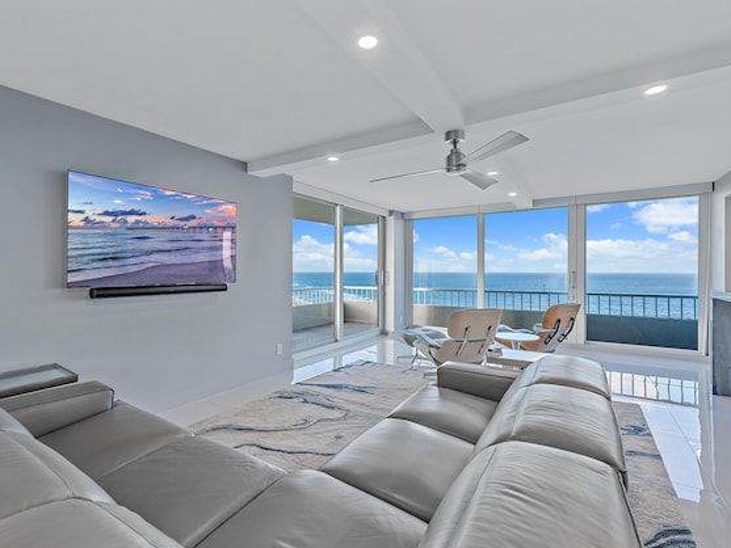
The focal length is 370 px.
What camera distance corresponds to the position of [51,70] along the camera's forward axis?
6.64ft

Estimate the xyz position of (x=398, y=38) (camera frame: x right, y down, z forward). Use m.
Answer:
(0.15, -1.08, 1.73)

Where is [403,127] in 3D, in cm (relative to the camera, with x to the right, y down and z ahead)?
(28, -111, 285)

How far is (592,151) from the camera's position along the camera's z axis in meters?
3.67

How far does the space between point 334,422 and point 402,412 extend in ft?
3.72

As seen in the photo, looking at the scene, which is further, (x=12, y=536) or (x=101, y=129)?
(x=101, y=129)

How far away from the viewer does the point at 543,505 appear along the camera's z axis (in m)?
0.77

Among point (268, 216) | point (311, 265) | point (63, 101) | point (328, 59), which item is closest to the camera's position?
point (328, 59)

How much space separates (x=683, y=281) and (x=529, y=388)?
17.7ft

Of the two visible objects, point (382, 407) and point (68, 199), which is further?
point (382, 407)

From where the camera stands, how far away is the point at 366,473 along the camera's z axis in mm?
1347

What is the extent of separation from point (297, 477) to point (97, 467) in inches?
30.7

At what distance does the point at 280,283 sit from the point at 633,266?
17.2 ft

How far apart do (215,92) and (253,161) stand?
144cm

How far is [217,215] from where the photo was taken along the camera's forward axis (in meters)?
3.44

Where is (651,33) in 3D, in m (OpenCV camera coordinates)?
(1.36, -1.15, 1.86)

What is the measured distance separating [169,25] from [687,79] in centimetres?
266

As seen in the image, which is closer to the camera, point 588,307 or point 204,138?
point 204,138

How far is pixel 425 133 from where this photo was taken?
279cm

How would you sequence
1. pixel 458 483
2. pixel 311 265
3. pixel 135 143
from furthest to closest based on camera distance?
1. pixel 311 265
2. pixel 135 143
3. pixel 458 483

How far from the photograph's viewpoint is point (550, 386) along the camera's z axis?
65.1 inches

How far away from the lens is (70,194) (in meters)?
2.44

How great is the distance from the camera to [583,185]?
16.7ft
